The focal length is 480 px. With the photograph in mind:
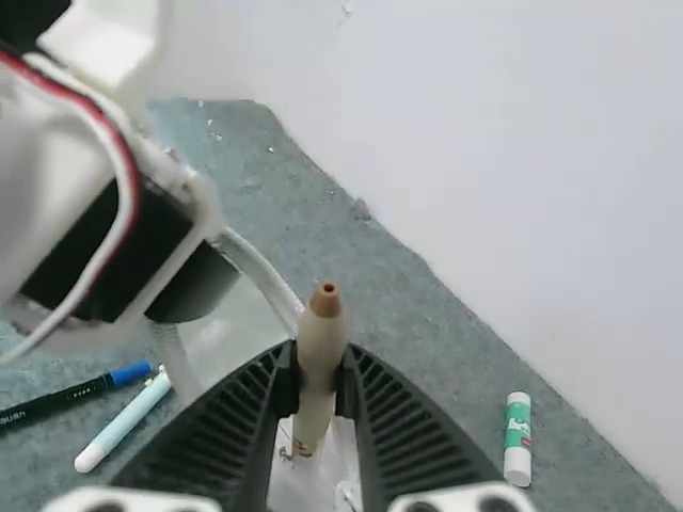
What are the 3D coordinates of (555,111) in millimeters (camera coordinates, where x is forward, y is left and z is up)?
(421, -178, 127)

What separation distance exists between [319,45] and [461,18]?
19.3cm

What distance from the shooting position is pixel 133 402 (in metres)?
0.301

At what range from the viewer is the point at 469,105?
0.471m

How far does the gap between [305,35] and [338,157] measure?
6.28 inches

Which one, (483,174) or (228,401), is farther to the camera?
(483,174)

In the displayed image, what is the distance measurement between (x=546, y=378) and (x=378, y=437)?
421 millimetres

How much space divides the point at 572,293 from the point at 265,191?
0.320 meters

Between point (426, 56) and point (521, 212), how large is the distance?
188 mm

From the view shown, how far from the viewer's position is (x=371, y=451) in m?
0.090

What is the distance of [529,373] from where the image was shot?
44.7 cm

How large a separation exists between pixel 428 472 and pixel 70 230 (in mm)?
86

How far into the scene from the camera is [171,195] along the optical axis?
112 mm

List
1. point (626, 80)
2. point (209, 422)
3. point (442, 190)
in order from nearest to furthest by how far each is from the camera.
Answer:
point (209, 422)
point (626, 80)
point (442, 190)

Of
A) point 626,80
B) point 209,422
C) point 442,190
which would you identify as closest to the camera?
point 209,422

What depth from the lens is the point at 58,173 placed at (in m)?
0.098

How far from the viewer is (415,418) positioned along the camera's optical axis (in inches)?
3.79

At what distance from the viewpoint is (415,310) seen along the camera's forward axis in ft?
1.498

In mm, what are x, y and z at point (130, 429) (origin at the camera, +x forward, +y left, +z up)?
(293, 134, -105)

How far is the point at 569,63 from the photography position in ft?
1.332

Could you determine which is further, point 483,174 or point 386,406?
point 483,174

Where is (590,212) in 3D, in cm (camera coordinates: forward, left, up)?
(41.7, -20.6, 3.8)
